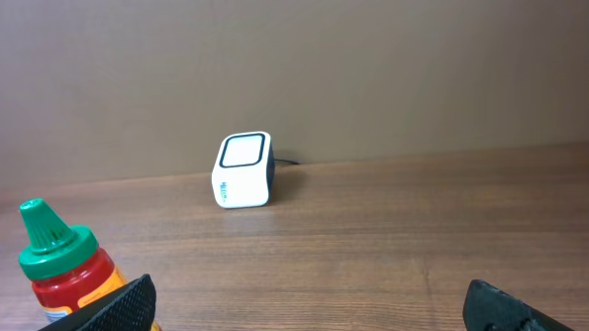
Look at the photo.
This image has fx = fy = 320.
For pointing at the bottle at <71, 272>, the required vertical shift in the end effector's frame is down.
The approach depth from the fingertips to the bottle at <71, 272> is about 0.078 m.
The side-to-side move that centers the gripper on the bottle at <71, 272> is 0.144 m to the left.
